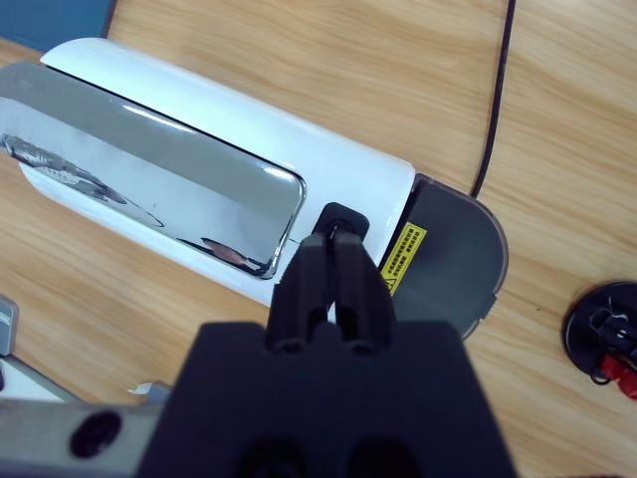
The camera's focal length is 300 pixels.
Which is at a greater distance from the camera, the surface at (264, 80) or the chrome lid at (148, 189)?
The surface at (264, 80).
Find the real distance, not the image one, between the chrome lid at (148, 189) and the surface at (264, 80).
25.6 cm.
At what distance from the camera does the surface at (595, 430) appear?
33.7 cm.
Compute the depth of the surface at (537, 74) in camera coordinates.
28.6 cm.
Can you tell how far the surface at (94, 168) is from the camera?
13.6 cm.
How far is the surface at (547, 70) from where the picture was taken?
28.3 cm.
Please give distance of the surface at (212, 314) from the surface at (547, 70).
46.4 cm.
